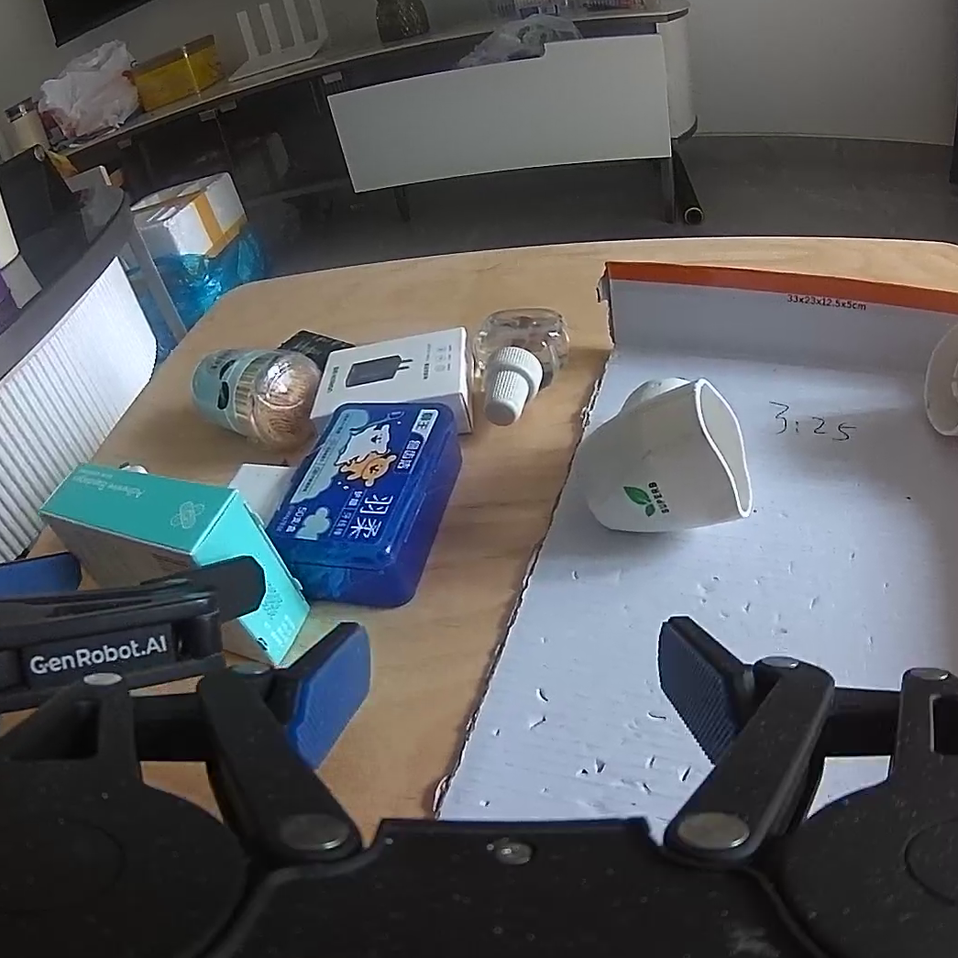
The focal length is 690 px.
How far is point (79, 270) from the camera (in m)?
0.519
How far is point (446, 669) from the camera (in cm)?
23.0
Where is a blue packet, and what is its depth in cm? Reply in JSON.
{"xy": [353, 528], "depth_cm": 24.3}
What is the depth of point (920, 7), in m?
1.067
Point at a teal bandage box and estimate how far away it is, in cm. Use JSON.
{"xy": [134, 528], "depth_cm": 20.5}
